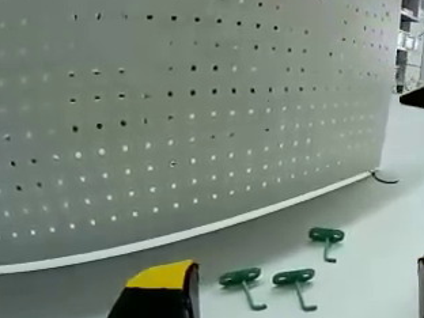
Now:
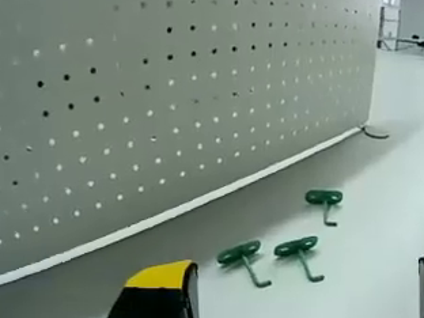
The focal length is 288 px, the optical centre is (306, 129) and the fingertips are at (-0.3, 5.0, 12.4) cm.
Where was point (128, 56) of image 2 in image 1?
[154, 87]
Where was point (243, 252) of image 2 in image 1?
[243, 278]
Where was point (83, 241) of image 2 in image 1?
[96, 248]
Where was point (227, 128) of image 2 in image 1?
[241, 163]
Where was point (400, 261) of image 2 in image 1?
[395, 297]
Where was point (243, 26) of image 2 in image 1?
[262, 69]
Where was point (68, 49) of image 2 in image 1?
[100, 74]
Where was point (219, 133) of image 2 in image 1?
[233, 168]
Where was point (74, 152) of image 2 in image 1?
[97, 168]
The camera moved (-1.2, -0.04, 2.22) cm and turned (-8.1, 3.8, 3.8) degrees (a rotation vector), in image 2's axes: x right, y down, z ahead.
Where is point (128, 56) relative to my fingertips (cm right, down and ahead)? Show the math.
Same point in image 1: (154, 87)
Lens distortion: too large to triangulate
Estimated depth ≈ 21.5 cm
Right of the camera ≈ -15.8 cm
Down from the camera ≈ -6.5 cm
From the fingertips = (right, down, depth) - fingertips = (-15.8, -6.5, 21.5) - (-0.3, 5.0, 12.4) = (-15.5, -11.5, 9.1) cm
Would closing now pinch that exact spot? no
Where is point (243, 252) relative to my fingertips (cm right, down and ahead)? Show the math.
Same point in image 1: (243, 278)
Lens distortion: too large to triangulate
Estimated depth ≈ 24.8 cm
Right of the camera ≈ -5.9 cm
Down from the camera ≈ 11.5 cm
From the fingertips = (right, down, depth) - fingertips = (-5.9, 11.5, 24.8) - (-0.3, 5.0, 12.4) = (-5.6, 6.5, 12.4) cm
Would closing now pinch that exact spot? no
